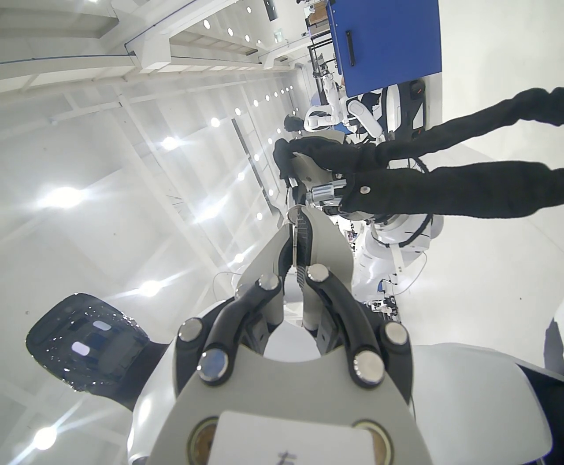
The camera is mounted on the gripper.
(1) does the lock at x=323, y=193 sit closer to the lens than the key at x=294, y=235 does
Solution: nope
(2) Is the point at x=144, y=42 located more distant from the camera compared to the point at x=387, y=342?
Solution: yep
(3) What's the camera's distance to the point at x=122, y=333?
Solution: 17 inches, roughly.
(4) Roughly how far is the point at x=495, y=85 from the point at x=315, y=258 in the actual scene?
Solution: My estimate is 19 inches.
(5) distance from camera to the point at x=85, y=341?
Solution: It's 16 inches away.
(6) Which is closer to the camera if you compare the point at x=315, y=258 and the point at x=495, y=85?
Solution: The closer one is the point at x=315, y=258.
